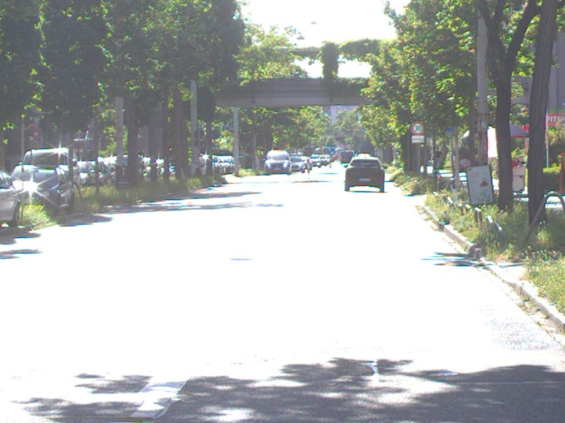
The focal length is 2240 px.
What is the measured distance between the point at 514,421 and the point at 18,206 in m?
39.8

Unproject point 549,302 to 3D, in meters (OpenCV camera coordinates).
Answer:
(2.82, 0.96, 23.57)

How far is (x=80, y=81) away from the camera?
69.6 m

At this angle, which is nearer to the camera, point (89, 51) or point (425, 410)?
point (425, 410)

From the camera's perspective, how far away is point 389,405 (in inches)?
552

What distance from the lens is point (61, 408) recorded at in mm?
14123

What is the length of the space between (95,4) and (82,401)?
56126 millimetres

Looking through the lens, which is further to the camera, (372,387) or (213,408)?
(372,387)

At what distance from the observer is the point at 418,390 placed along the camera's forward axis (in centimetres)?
1495

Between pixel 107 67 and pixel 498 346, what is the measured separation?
51.8 m

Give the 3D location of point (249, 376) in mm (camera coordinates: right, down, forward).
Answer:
(-236, 1174, 16096)

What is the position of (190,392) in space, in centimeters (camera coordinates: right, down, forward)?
(-61, 119, 1495)

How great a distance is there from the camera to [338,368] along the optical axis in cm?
1658

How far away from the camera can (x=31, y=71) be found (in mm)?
56726

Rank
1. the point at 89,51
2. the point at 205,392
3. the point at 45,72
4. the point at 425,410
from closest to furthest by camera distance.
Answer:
the point at 425,410 → the point at 205,392 → the point at 45,72 → the point at 89,51

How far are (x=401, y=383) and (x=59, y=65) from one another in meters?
43.4

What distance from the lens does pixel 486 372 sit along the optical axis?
1621 centimetres

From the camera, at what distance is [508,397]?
14481mm

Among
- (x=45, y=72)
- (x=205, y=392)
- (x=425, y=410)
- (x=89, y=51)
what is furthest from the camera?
(x=89, y=51)

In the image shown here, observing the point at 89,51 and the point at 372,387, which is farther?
the point at 89,51

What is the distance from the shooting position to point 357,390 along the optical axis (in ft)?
49.1

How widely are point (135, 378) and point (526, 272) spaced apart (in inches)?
566

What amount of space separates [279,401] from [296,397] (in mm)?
285
